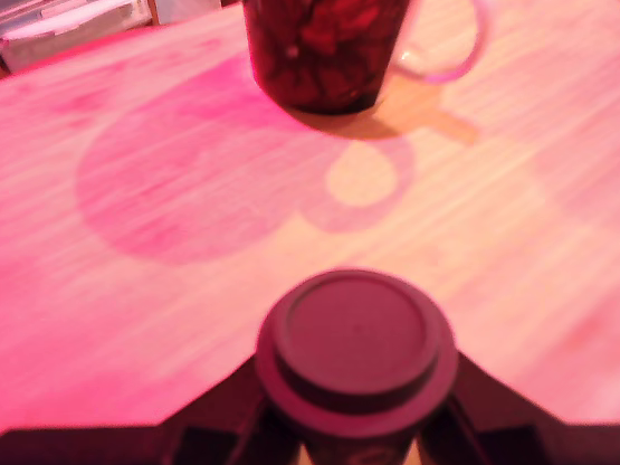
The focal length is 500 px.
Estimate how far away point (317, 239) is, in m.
0.187
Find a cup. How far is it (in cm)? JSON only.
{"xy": [356, 353], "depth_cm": 8.1}
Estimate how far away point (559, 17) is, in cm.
29.2
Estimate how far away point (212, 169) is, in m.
0.201
